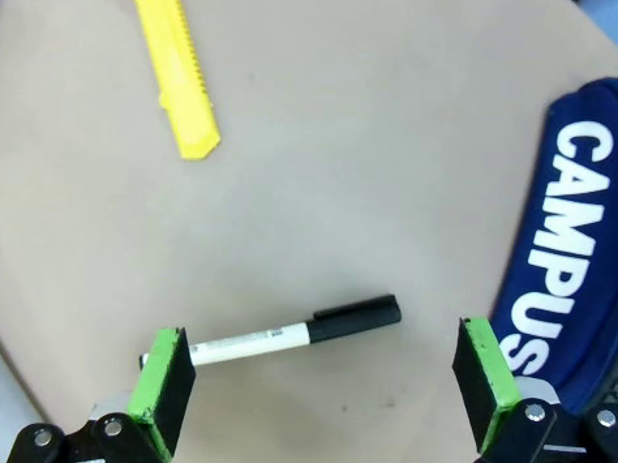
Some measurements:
shallower of the navy pouch @ column 595, row 256 and the spot at column 613, row 462 - the spot at column 613, row 462
less depth (the spot at column 543, row 192 vs the spot at column 89, row 448) - the spot at column 89, row 448
the spot at column 592, row 274 camera depth - 0.220 m
the marker pen @ column 282, row 333 camera range - 0.237 m
the navy pouch @ column 595, row 256 to the spot at column 153, row 178 straight line - 0.239 m
